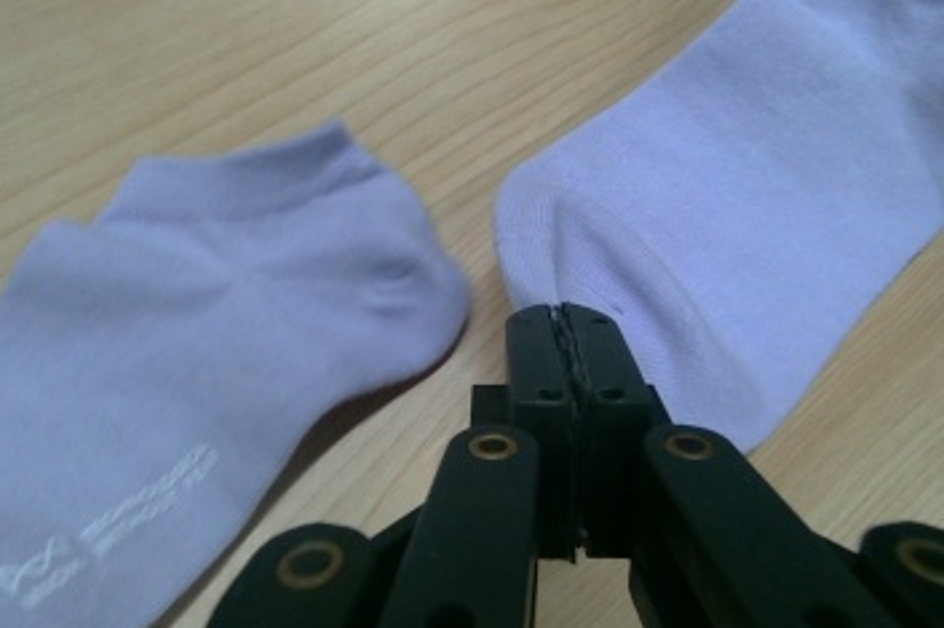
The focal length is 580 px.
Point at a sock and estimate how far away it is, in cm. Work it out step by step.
Location: (252, 295)
Opposite edges: (24, 255), (254, 505)
Apparent size = √((254 - 24)² + (505 - 255)²) = 340 px
True size ≈ 8.0 cm
Distance from the camera = focal length × true size / apparent size = 580 × 8.0 / 340 = 13.6 cm
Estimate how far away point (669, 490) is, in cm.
6.3
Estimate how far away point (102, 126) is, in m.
0.16
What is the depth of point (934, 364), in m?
0.15
